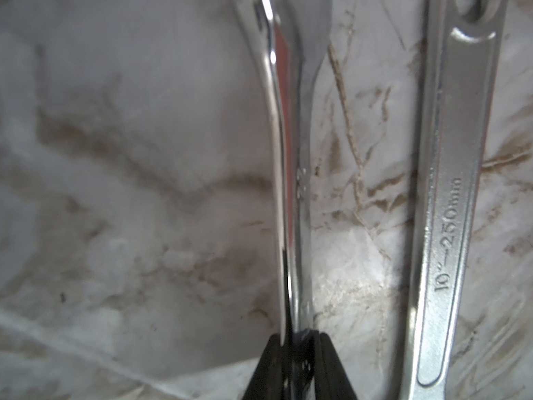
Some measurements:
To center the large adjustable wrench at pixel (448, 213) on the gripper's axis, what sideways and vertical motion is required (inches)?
Right 2.3 inches, up 1.9 inches

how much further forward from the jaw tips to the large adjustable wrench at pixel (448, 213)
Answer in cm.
1.8 centimetres

